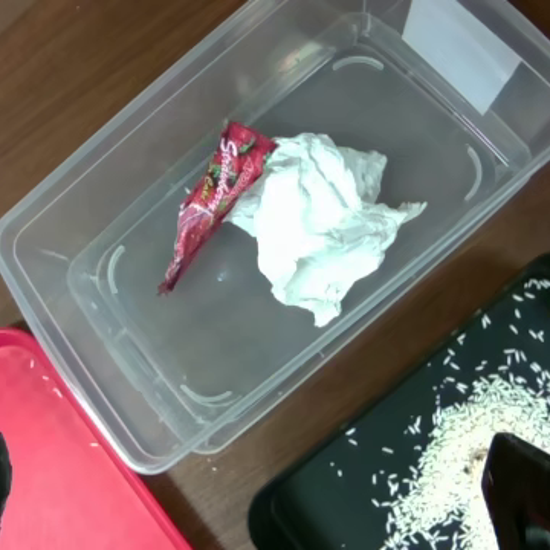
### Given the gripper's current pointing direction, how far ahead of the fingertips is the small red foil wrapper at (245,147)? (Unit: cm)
around 28.6 cm

